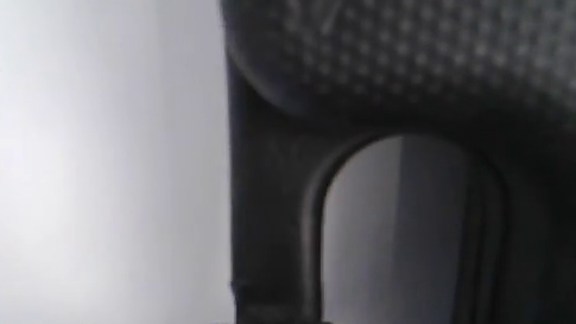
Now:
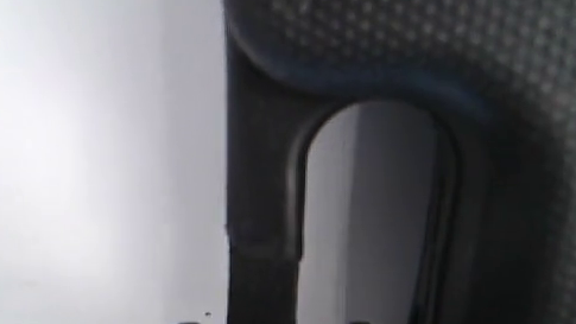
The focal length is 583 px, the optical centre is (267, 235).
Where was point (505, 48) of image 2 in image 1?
moved
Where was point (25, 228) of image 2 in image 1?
out of view
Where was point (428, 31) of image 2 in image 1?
moved
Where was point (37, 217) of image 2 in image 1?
out of view
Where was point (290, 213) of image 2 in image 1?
moved
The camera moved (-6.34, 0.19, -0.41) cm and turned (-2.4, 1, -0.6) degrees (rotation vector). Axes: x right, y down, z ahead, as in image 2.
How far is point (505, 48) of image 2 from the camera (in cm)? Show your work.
Same point in image 1: it moved, so can't triangulate
Estimated depth ≈ 7.4 cm
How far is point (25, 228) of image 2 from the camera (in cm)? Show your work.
Same point in image 1: out of view, so can't triangulate
Estimated depth ≈ 15.5 cm
